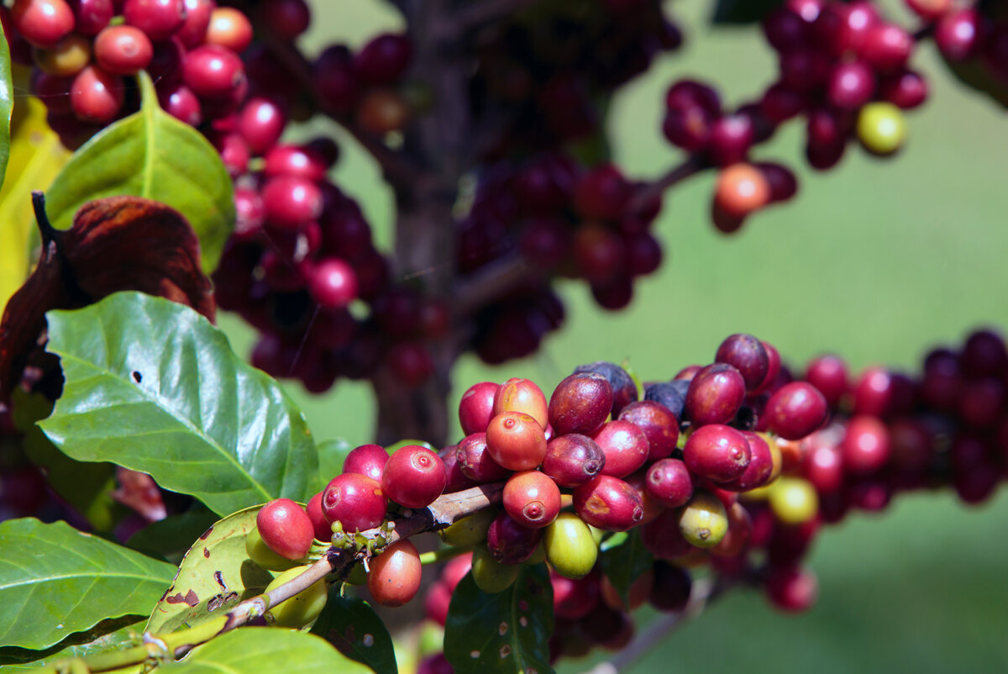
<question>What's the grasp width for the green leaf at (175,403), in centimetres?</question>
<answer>3.8 centimetres</answer>
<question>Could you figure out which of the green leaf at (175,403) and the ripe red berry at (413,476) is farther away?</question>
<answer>the green leaf</answer>
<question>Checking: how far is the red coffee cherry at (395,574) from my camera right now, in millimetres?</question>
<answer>288 millimetres</answer>
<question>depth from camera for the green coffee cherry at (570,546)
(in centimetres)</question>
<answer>29.9 centimetres</answer>
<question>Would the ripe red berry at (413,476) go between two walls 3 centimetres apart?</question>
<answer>yes</answer>
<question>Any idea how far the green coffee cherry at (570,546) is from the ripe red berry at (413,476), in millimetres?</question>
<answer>40 millimetres</answer>
